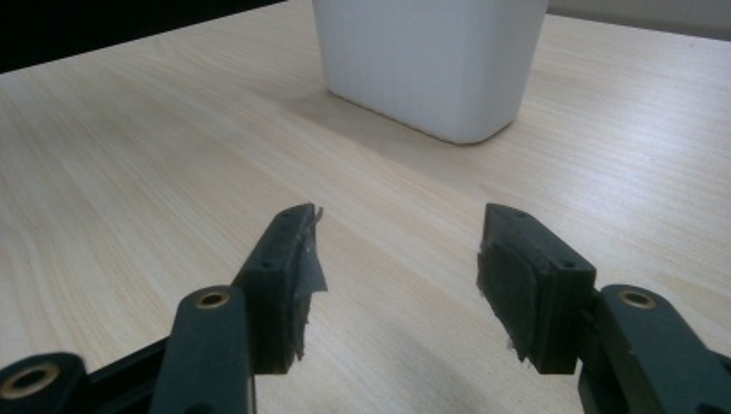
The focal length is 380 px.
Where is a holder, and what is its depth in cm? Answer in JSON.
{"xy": [431, 59], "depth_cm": 20.2}
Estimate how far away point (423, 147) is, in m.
0.229
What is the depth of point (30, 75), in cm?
35.7
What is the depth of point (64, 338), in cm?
14.1
